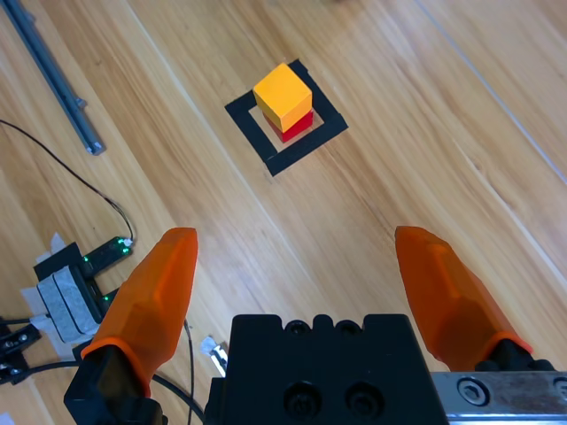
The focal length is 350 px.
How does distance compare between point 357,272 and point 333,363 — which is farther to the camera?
point 357,272

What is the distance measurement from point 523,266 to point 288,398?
386 millimetres

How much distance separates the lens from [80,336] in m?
0.361

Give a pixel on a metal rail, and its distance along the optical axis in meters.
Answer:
(54, 81), 0.402 meters

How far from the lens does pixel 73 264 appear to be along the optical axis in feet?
1.220

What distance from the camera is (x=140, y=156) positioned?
0.400 m

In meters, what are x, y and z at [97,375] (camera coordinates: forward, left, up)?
(0.076, 0.041, -0.035)

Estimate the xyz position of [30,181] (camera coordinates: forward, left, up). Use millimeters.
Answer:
(404, 297, 46)

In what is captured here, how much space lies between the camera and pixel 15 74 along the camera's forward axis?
42.2 centimetres

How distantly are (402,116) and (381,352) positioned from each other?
36.3 cm

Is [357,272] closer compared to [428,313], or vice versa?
[428,313]

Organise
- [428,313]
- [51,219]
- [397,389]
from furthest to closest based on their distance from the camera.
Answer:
[51,219] → [428,313] → [397,389]

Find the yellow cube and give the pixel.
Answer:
(283, 94)

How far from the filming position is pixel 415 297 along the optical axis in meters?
0.126

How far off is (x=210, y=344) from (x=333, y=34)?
377 mm

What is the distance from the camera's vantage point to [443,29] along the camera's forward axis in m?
0.397

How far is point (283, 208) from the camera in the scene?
15.09 inches

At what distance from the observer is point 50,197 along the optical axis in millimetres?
400

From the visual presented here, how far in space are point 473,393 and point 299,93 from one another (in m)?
0.287
